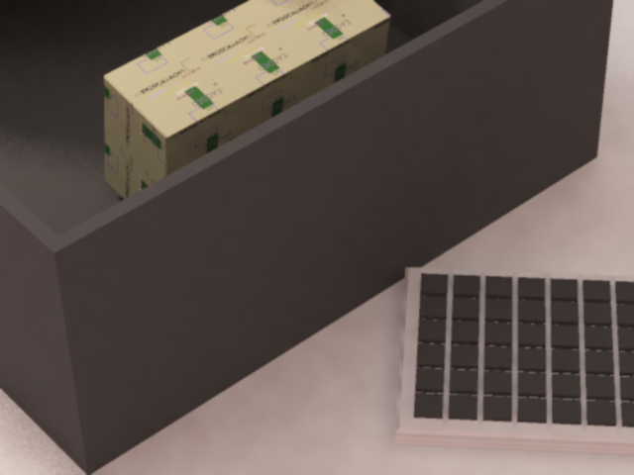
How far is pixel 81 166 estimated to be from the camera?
1.272 meters

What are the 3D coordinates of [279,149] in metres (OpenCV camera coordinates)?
(-0.020, -0.046, 1.049)

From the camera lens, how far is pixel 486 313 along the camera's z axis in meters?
1.151

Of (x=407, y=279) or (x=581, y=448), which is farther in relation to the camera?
(x=407, y=279)

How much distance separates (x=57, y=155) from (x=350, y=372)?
0.265 m

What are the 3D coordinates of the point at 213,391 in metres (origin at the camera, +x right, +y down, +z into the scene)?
(-0.059, 0.087, 1.127)

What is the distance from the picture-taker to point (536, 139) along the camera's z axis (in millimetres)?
1214

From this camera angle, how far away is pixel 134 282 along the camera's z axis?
102.7 centimetres

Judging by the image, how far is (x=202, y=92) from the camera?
1176 mm

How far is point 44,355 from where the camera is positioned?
1055 millimetres

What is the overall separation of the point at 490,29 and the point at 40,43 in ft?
1.246

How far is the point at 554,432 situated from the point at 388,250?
0.511 feet

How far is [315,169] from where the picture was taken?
1.080m

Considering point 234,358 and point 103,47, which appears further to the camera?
point 103,47

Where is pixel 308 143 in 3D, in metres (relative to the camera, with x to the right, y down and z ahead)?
(-0.004, -0.050, 1.063)

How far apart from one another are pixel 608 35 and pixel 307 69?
0.184 m

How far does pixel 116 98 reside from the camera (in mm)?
1179

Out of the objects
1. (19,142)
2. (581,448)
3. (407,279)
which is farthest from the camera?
(19,142)

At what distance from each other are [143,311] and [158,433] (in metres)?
0.098

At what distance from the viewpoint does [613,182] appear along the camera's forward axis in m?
1.256

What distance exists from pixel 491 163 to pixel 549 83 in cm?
5.9

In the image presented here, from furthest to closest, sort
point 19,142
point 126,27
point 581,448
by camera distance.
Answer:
1. point 126,27
2. point 19,142
3. point 581,448

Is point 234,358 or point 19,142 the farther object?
point 19,142
